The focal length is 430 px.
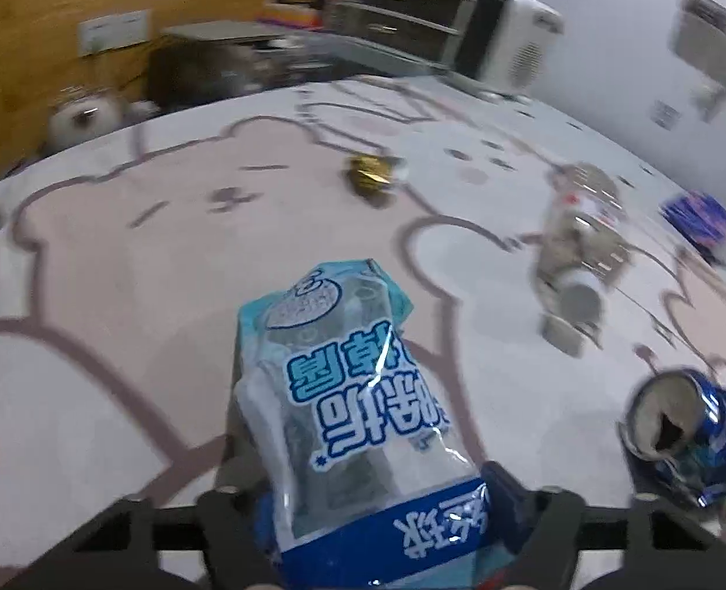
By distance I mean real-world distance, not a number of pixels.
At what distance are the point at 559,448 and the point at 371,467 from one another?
5.25 inches

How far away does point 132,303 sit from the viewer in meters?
0.21

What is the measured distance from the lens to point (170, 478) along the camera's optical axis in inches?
5.83

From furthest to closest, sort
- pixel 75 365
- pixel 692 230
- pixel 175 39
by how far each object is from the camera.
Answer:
pixel 175 39, pixel 692 230, pixel 75 365

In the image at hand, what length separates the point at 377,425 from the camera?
0.385 ft

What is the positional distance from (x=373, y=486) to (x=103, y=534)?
0.232 feet

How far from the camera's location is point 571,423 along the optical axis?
8.26 inches

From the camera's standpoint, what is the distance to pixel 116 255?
236 millimetres

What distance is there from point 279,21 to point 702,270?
43.46 inches

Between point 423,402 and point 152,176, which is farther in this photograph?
point 152,176

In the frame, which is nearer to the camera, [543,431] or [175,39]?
[543,431]

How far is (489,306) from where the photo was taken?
26.9cm

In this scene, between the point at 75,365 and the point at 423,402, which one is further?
the point at 75,365

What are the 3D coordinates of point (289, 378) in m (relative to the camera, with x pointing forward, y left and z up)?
(0.133, 0.023, -0.026)

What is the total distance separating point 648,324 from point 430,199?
21.2cm

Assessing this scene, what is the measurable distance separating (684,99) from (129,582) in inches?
44.64

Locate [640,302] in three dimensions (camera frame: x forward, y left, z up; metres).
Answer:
(0.326, -0.242, 0.002)

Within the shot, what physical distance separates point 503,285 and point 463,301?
4.3 cm

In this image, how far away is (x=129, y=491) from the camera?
0.457 ft

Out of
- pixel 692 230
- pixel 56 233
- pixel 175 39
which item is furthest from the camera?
pixel 175 39

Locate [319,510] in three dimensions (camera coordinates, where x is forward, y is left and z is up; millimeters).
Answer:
(105, 12, -57)

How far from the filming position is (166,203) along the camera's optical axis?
286 mm

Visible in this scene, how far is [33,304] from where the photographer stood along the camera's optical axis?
0.20m
